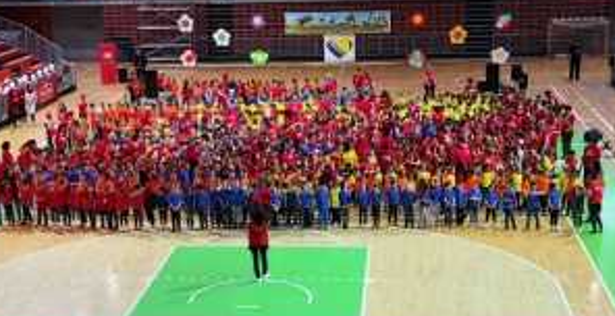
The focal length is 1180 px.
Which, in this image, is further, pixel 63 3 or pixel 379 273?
pixel 63 3

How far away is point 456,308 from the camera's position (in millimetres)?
20356

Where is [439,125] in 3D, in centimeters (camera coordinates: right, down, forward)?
(340, -82, 3041)

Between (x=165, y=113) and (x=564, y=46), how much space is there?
2349 cm

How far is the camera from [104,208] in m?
25.7

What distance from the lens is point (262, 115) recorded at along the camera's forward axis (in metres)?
34.3

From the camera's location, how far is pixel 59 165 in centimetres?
2711

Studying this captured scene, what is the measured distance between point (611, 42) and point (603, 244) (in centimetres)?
3057

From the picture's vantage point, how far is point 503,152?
89.3ft

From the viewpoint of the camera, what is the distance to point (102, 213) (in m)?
25.9

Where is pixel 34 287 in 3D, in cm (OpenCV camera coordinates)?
(-515, 245, 2202)

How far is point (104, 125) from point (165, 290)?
12.0m

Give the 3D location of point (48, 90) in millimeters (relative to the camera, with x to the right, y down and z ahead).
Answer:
(-9446, -2459, 42955)

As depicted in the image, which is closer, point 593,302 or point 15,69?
point 593,302

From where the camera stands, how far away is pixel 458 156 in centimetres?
2639

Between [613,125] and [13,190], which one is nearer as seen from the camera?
[13,190]

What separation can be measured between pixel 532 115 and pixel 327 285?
38.7 ft

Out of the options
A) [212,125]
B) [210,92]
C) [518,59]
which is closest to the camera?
[212,125]

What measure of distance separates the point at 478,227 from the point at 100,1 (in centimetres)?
3109

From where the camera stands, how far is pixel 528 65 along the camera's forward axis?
5057cm

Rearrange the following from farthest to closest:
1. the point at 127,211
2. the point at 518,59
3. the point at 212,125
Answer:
the point at 518,59
the point at 212,125
the point at 127,211

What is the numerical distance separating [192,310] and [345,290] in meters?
2.93

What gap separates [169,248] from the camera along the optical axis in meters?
24.7
